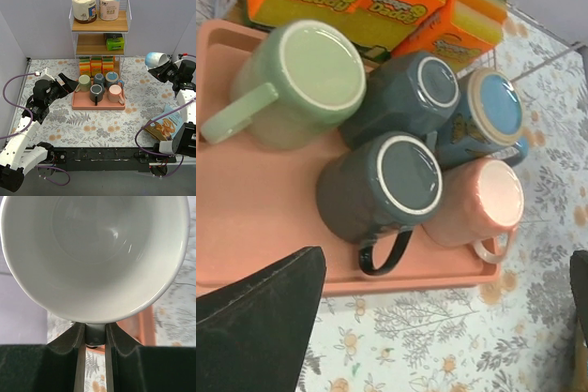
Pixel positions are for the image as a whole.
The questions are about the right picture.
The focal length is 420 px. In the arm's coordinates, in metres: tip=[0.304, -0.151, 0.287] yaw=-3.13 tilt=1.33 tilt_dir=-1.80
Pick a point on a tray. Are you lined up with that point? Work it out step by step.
Tray: at (235, 249)
Spot straight below the gripper: (213, 313)
Offset right in the picture ≈ 0.002 m
Offset up in the picture ≈ 0.049 m
Picture right, in the arm's axes = (cos(yaw), sin(yaw)) = (cos(-3.13), sin(-3.13)) = (-1.000, -0.012)
Picture up, in the arm's axes = (-sin(yaw), cos(yaw)) = (0.012, -1.000)
Move = offset right * picture right + offset up * picture up = 0.002 * (-1.000, -0.012) + 0.049 * (0.012, -1.000) = (-0.001, -0.049) m
Goal = tip + move = (0.304, -0.151) + (-0.001, -0.049) = (0.303, -0.200) m
Distance to move = sqrt((-0.001)^2 + (-0.049)^2) = 0.049 m
Lined up (within 0.02 m)? 0.049 >= 0.02, so no
